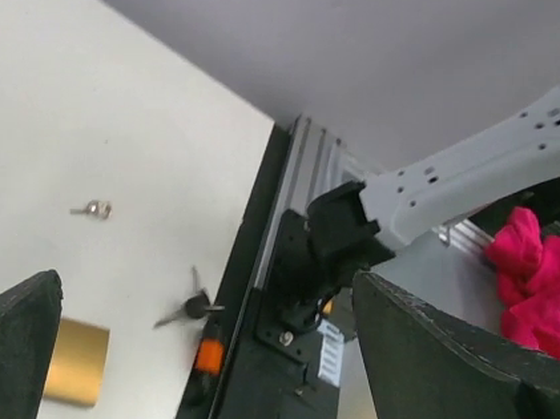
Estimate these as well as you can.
distance from fingertips to the small silver key at 97,208 (cm) = 39
